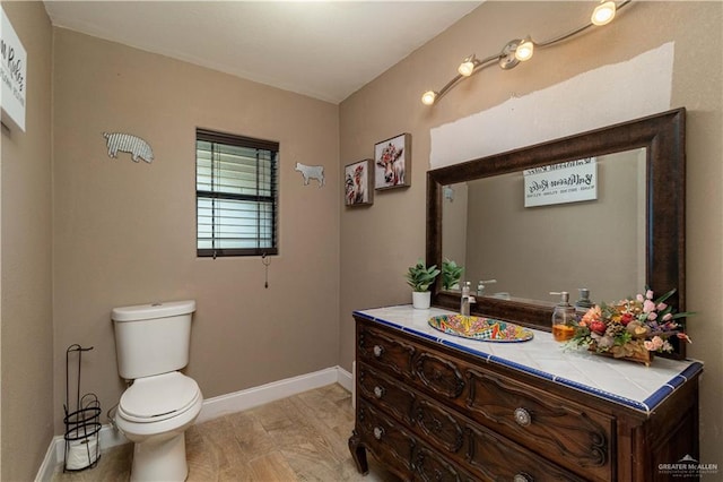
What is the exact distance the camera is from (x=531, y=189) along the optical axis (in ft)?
5.00

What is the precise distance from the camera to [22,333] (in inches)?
55.4

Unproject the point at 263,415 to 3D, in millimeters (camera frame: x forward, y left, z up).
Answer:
(2381, 707, -1264)

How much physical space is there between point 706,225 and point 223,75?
108 inches

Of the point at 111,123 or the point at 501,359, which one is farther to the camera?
the point at 111,123

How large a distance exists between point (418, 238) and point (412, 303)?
0.42 m

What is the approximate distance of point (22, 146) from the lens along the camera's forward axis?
1.40 m

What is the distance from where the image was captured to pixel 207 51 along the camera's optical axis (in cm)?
216

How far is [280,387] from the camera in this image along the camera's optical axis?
8.64ft

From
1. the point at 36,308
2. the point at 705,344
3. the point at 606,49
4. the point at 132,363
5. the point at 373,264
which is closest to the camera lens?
the point at 705,344

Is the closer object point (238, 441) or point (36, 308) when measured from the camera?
point (36, 308)

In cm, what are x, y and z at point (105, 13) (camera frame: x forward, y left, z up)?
(180, 140, 125)

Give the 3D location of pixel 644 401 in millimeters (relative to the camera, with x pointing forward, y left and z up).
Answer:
(788, -678, -383)

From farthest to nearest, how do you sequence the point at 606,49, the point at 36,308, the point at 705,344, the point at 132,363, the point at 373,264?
the point at 373,264 > the point at 132,363 > the point at 36,308 > the point at 606,49 > the point at 705,344

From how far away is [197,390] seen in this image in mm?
1816

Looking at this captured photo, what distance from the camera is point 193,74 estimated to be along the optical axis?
2279mm

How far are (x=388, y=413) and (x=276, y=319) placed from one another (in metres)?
1.33

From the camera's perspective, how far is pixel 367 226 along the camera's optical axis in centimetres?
257

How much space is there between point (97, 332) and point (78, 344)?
0.36ft

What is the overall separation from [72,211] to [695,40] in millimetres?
2957

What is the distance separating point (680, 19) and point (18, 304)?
271 centimetres

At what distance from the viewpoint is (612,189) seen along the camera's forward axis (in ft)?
4.17

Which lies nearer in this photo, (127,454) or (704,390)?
(704,390)
